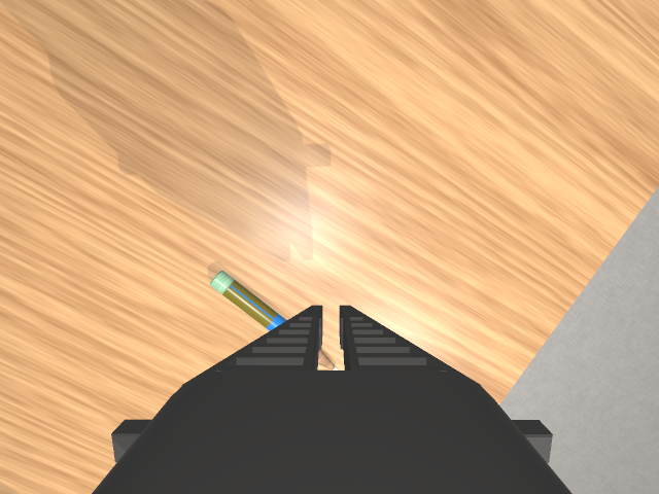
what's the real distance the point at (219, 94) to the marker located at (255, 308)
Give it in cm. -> Around 14.1 cm.
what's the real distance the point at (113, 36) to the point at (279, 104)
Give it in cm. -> Around 10.7 cm.
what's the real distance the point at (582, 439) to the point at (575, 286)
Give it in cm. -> Around 158.0 cm.
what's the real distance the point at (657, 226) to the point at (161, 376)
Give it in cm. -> Around 168.3 cm.
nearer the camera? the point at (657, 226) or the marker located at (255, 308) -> The marker located at (255, 308) is closer to the camera.
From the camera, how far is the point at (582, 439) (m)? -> Maybe 1.238 m.
